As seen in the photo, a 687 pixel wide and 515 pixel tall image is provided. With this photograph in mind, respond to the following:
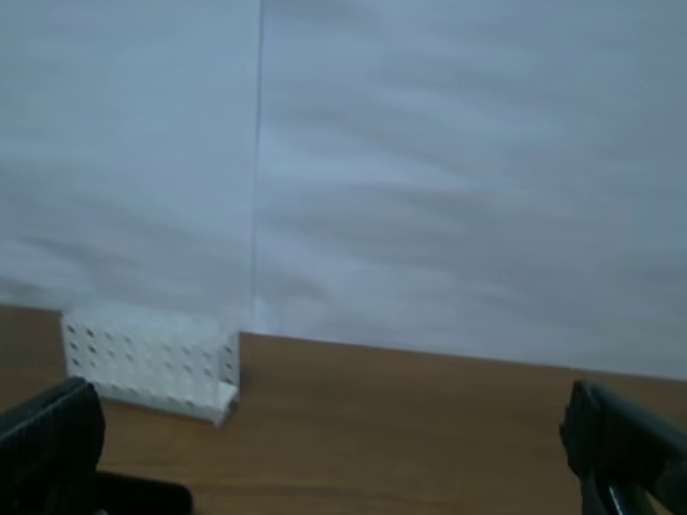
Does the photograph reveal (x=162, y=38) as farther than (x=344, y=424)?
Yes

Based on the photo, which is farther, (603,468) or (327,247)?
(327,247)

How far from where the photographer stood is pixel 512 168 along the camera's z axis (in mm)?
580

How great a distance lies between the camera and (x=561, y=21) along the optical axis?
1.740 ft

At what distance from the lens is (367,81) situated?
570mm

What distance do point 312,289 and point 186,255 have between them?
0.593 ft

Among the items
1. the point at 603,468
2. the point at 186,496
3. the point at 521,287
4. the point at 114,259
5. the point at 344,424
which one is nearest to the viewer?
the point at 603,468

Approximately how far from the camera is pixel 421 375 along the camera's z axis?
0.607m

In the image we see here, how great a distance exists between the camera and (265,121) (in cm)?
59.5

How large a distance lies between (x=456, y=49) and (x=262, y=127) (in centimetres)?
24.6

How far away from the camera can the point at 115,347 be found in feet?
1.628

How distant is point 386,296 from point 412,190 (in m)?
0.144

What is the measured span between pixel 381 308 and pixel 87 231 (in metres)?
0.423

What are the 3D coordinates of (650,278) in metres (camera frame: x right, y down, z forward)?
(0.378, 0.026, 0.598)

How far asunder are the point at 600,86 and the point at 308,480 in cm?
51.9

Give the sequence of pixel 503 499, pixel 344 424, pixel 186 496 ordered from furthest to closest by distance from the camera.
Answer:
pixel 344 424, pixel 503 499, pixel 186 496

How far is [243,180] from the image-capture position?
0.619 m

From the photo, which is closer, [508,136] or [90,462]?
[90,462]

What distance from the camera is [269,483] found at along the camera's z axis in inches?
16.50

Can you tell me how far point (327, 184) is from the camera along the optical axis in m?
0.609

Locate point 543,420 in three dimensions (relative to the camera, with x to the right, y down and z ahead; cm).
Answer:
(22.1, 18.0, 53.4)

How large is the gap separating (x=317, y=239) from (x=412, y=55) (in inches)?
9.82

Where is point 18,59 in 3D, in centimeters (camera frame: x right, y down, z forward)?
(-41.7, -25.4, 60.5)
